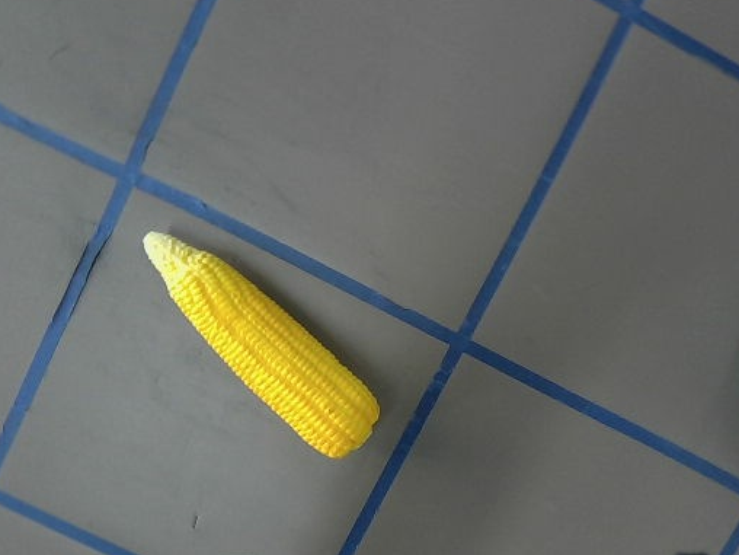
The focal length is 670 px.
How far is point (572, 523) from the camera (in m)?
0.469
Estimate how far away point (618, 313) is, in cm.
45.2
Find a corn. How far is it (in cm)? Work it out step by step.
Position in the image: (293, 372)
Edge pixels: (146, 235), (364, 440)
Size in pixels = √((364 − 146)² + (440 − 235)²) = 299 px
Real size ≈ 18.4 cm
Depth = focal length × real size / size in pixels = 670 × 18.4 / 299 = 41.2 cm
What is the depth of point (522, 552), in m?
0.471
